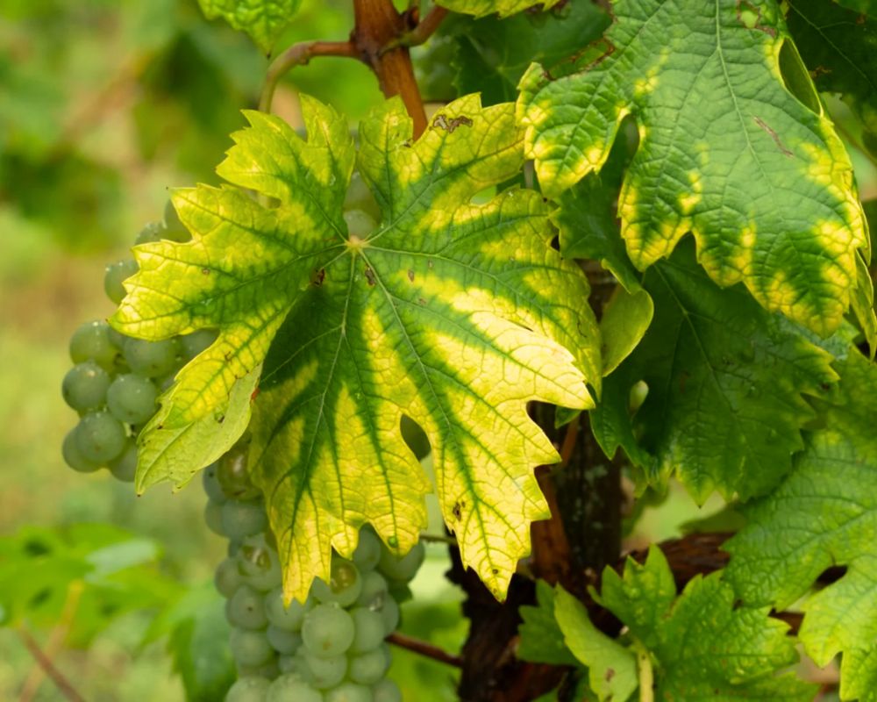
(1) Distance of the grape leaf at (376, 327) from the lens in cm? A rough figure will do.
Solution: 43
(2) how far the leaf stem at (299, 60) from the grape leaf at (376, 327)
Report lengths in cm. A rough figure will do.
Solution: 9
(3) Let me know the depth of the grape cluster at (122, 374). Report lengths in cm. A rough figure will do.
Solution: 47
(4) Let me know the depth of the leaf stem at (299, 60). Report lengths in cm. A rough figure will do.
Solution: 46
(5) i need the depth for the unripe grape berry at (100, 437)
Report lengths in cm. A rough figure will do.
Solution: 47
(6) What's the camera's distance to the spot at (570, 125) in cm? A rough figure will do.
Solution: 40
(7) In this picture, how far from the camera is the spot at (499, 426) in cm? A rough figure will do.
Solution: 41
